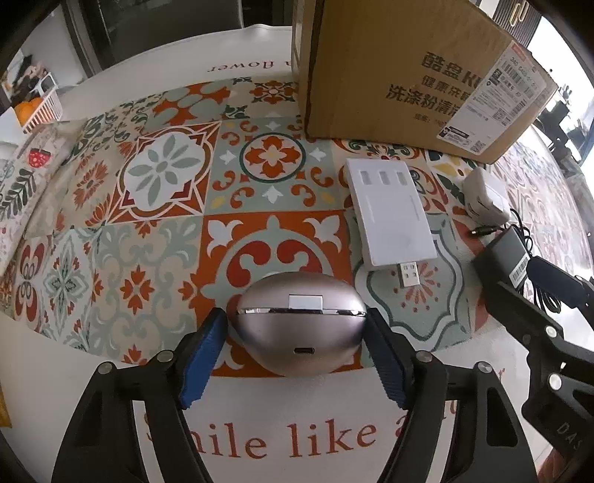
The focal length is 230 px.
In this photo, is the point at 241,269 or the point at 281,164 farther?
the point at 281,164

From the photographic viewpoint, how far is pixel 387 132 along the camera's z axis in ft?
0.519

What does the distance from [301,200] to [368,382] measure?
12.3 cm

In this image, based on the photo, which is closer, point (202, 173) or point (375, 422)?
point (375, 422)

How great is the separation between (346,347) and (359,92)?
0.155 metres

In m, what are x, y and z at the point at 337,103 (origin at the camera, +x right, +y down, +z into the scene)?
(0.030, -0.104, 0.133)

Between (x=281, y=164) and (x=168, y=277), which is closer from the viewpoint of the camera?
(x=168, y=277)

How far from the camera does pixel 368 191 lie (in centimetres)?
13.5

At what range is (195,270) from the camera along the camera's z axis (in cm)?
13.0

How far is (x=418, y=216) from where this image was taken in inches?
5.20

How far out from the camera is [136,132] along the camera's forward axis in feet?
0.565

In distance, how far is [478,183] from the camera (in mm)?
139

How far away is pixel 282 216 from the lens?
145 millimetres

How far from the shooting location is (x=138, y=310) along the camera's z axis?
0.389 ft

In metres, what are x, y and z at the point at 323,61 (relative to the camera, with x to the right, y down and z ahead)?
(0.017, -0.115, 0.101)

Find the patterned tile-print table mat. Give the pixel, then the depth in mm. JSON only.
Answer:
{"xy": [167, 185], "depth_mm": 149}

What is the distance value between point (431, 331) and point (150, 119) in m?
0.318

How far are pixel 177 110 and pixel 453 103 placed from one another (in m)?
0.258
